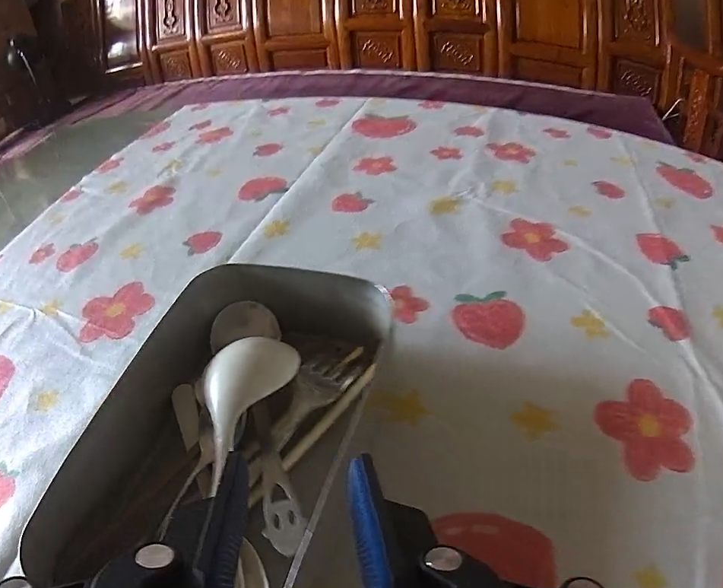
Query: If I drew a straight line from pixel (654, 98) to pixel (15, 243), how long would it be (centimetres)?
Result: approximately 138.1 cm
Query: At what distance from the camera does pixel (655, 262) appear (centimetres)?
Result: approximately 34.3 cm
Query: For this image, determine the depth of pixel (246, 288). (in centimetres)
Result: approximately 28.1 cm
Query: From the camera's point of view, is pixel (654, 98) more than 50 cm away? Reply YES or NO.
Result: YES
